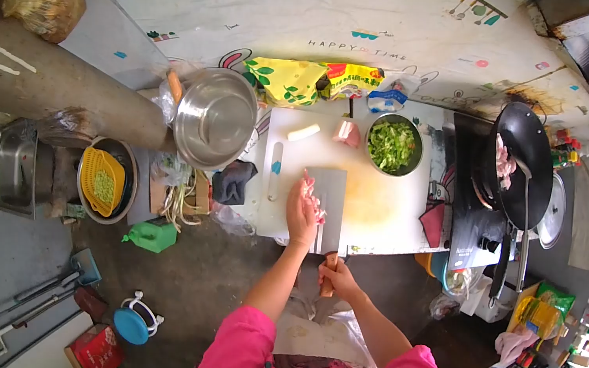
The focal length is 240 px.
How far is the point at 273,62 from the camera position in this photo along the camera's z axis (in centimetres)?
40.2

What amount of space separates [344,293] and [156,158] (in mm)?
1009

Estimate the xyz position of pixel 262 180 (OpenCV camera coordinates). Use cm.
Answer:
(-7.8, -0.9, 57.8)

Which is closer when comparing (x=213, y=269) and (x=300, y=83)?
(x=300, y=83)

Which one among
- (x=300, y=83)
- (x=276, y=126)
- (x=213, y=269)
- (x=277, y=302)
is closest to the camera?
(x=277, y=302)

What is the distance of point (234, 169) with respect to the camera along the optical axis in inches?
22.11

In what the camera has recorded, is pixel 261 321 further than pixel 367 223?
No

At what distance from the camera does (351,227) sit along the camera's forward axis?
1.929 ft

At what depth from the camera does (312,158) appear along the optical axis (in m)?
0.580

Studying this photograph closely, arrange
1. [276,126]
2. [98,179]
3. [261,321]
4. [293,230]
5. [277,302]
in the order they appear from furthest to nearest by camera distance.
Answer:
[98,179] > [276,126] > [293,230] > [277,302] > [261,321]

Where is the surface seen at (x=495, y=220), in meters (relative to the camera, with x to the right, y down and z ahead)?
(0.588, 0.100, 0.524)

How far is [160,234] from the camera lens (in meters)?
1.010

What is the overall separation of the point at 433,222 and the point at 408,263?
0.815 m

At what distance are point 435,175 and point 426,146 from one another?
87mm

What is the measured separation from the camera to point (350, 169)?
581 millimetres

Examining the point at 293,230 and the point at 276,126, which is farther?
the point at 276,126

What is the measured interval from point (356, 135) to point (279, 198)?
0.243 metres

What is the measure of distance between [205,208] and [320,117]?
0.692 m

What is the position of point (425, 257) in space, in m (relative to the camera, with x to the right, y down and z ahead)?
(0.677, 0.373, 1.077)

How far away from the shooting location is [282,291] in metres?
0.404

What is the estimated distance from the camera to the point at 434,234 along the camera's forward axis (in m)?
0.570

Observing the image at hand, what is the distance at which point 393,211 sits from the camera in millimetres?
580

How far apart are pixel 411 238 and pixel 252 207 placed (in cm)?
43.2
